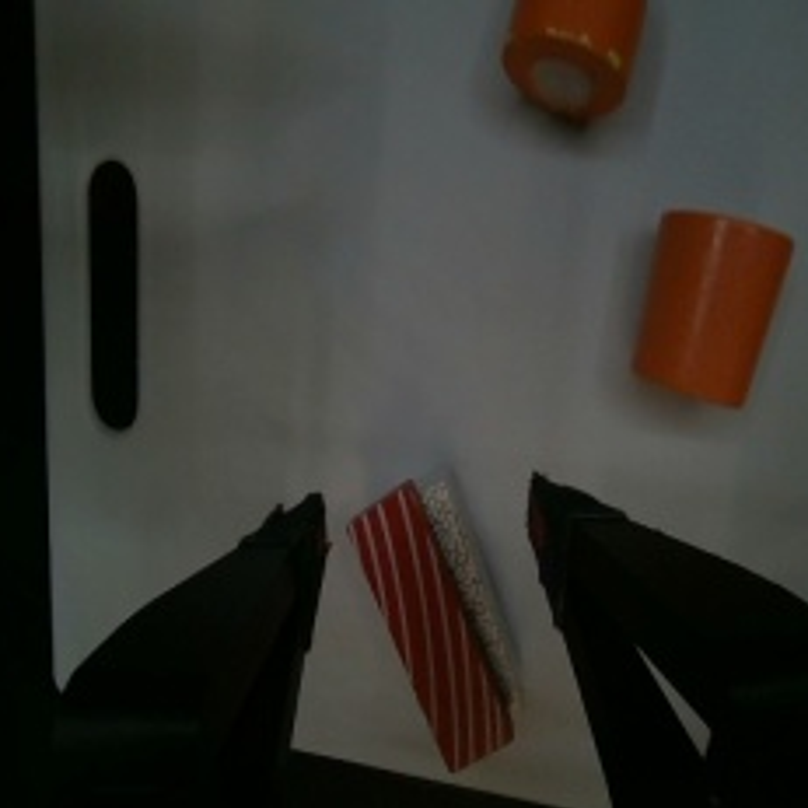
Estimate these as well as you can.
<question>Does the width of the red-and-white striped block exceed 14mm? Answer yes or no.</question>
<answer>Yes</answer>
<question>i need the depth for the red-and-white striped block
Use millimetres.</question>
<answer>~197mm</answer>
